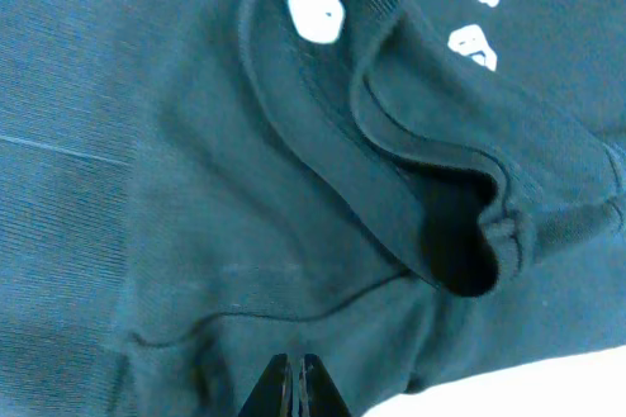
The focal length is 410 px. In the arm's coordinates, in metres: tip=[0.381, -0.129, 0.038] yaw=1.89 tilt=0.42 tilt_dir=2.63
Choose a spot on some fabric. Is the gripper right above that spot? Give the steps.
Fabric: at (148, 190)
Going straight down, the gripper lands at: (264, 323)
Error right in the image ~ -0.031 m
Error up in the image ~ 0.040 m
Image right, in the arm's axes = (cos(yaw), sin(yaw)) = (cos(1.89), sin(1.89)) = (-0.314, 0.949)
Image up, in the arm's axes = (-sin(yaw), cos(yaw)) = (-0.949, -0.314)
Move = error right * image right + error up * image up = -0.031 * (-0.314, 0.949) + 0.040 * (-0.949, -0.314) = (-0.028, -0.042) m
Target = tip + move = (0.381, -0.129) + (-0.028, -0.042) = (0.353, -0.171) m
Distance to move = sqrt((-0.028)**2 + (-0.042)**2) = 0.050 m
Lined up (within 0.02 m)? 0.050 >= 0.02, so no
